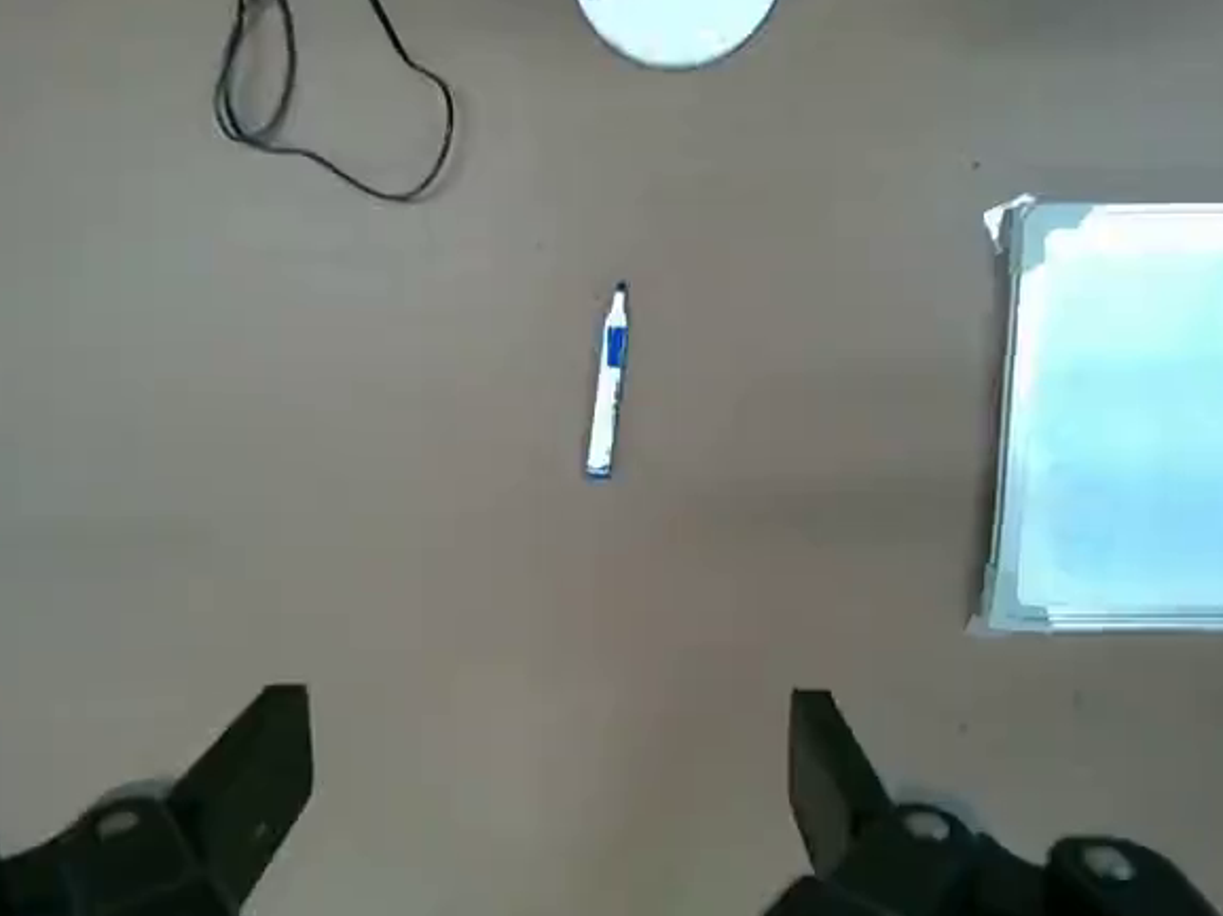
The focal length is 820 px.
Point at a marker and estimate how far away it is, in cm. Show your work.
Position in the image: (606, 383)
Edge pixels: (597, 479), (622, 281)
Span in the image = √((622 − 597)² + (479 − 281)²) = 200 px
Actual span ≈ 13.9 cm
Distance from the camera = focal length × actual span ÷ span in the image = 820 × 13.9 ÷ 200 = 57.0 cm
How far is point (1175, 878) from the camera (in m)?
0.088
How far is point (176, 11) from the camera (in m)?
0.549
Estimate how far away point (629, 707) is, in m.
0.613
